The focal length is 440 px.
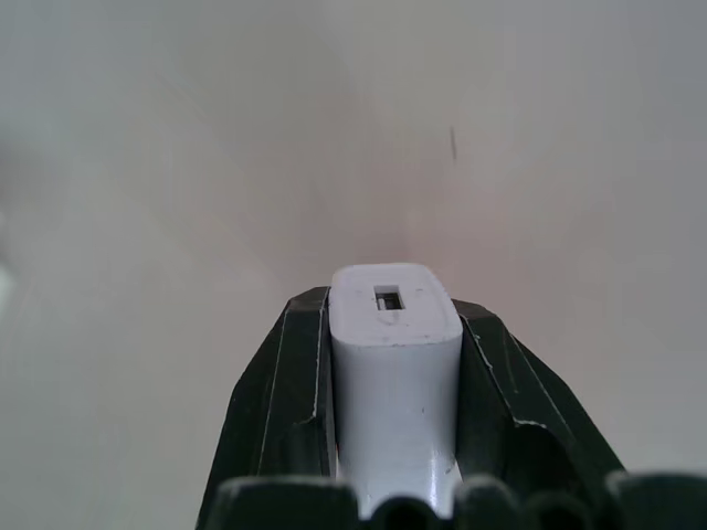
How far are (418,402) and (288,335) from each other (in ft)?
0.081

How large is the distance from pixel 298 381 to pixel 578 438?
40 millimetres

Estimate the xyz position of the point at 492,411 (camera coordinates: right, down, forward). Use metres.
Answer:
(0.021, 0.022, 0.065)

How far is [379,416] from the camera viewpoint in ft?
0.243

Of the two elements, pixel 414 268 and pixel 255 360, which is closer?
pixel 255 360

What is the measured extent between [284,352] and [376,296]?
2.5 cm

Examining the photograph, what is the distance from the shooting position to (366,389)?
0.240 ft

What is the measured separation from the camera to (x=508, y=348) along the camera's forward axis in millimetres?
72

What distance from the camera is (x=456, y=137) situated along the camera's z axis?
12.1 centimetres

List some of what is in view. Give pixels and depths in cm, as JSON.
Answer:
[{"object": "white charger", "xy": [397, 353], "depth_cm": 7.1}]

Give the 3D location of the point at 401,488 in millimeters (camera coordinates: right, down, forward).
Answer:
(10, 41, 78)

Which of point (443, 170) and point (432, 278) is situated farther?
point (443, 170)

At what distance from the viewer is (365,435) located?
0.076 m

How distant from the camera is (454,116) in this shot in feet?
0.395

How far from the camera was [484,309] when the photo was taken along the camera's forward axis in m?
0.084

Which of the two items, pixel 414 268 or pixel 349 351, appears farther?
pixel 414 268

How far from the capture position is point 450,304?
0.267ft
